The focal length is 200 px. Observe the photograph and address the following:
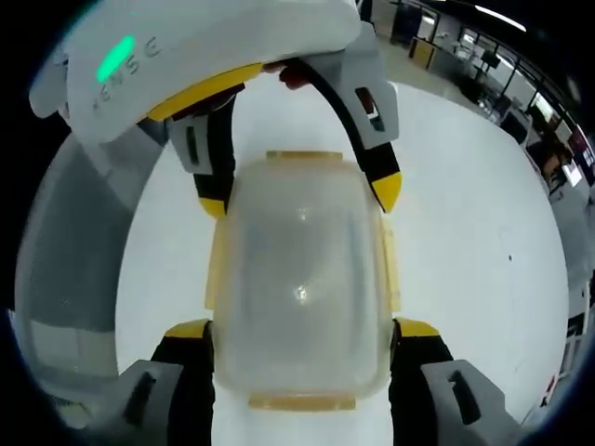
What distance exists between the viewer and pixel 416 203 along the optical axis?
0.218 meters

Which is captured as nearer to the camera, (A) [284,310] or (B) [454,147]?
(A) [284,310]

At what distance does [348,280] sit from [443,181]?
0.234 metres

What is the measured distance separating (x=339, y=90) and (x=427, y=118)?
0.398m

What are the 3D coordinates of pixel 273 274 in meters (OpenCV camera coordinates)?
(-0.020, 0.033, 0.141)

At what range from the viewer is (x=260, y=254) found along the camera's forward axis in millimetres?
145

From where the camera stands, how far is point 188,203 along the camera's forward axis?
0.704 ft

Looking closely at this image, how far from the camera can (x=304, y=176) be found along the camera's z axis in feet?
0.536

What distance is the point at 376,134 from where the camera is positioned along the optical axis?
8.0 centimetres

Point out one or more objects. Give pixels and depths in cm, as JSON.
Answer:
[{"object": "container", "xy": [300, 280], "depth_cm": 14.0}]

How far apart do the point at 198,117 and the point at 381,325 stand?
0.171m

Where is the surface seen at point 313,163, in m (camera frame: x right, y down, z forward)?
(0.011, -0.058, 0.166)

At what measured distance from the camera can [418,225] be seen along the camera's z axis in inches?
8.07

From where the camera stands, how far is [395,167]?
0.308 ft

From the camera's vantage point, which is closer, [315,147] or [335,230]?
[335,230]

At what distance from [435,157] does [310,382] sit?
34.8 centimetres

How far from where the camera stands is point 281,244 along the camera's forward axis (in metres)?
0.149

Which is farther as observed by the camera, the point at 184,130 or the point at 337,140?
the point at 337,140
